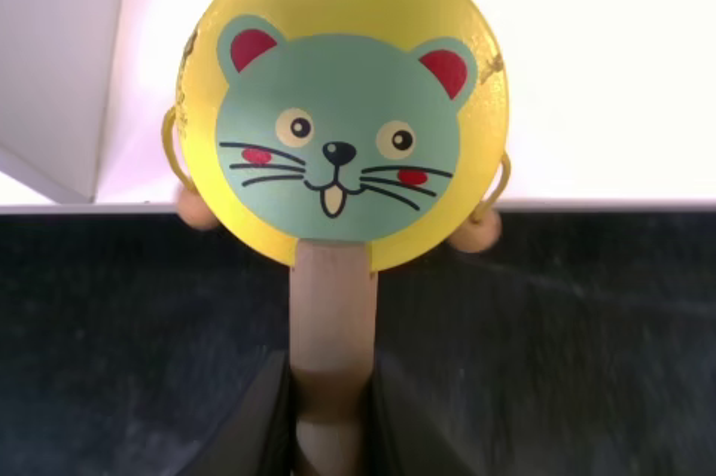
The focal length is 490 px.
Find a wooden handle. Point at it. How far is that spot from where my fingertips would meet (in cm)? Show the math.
Where the fingertips would meet: at (335, 362), depth ~ 9.9 cm
Wooden handle: at (331, 277), depth ~ 7.8 cm
Ahead = object depth - fingertip depth = 7.8 - 9.9 = -2.1 cm
Right of the fingertips ~ -0.1 cm
Down from the fingertips ~ -2.0 cm
Total distance = sqrt(ahead**2 + right**2 + down**2) = sqrt((-2.1)**2 + (-0.1)**2 + (-2.0)**2) = 2.9 cm
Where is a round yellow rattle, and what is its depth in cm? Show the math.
Location: (338, 116)
Edge pixels: (244, 241), (507, 121)
Apparent span = sqrt((507 - 244)**2 + (241 - 121)**2) = 289 px
True span ~ 4.7 cm
Depth = focal length * true span / apparent span = 490 * 4.7 / 289 = 8.0 cm
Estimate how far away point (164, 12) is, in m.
0.21
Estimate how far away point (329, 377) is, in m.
0.08
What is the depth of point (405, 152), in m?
0.07
